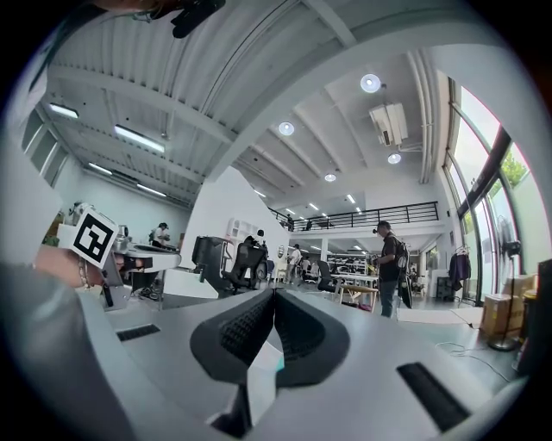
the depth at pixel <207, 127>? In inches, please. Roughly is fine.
59
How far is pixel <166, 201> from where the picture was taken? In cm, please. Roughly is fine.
409
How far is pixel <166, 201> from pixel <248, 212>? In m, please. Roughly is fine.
3.32
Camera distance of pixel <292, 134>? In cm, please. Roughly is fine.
532
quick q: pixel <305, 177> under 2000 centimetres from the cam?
Yes.
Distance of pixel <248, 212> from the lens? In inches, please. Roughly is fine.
177
